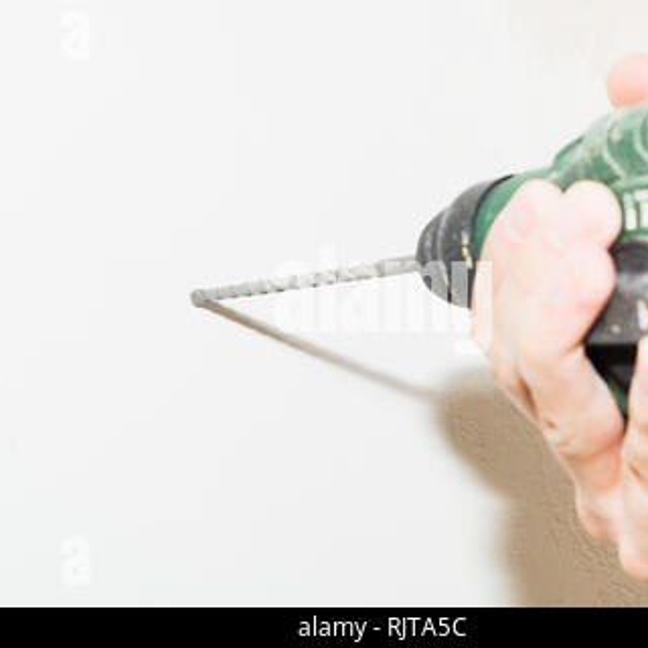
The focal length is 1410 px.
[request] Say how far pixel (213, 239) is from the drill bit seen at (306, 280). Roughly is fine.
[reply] About 0.07 meters
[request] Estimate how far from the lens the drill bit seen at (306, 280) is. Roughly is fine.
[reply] About 0.56 meters
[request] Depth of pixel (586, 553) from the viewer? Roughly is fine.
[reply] About 0.70 meters
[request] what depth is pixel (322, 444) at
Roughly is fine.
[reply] About 0.64 meters
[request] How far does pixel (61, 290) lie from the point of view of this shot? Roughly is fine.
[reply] About 0.58 meters
